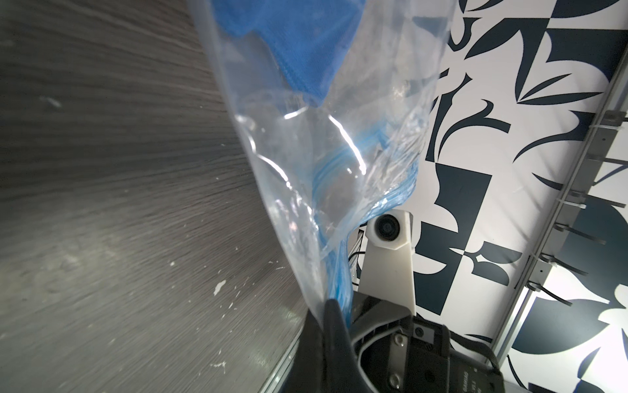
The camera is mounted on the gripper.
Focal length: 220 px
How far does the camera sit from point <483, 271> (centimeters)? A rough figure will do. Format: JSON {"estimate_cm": 60}
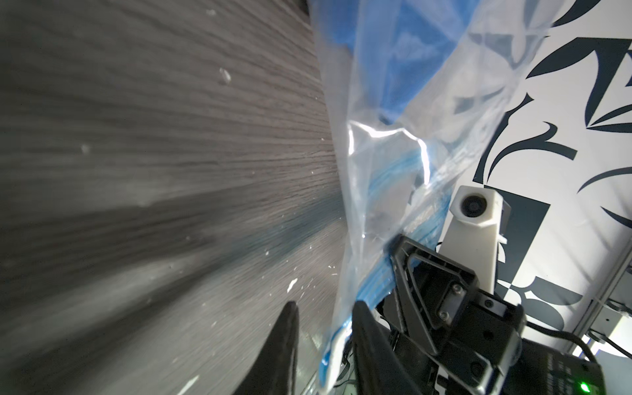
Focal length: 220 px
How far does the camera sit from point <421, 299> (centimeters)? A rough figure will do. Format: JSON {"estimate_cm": 15}
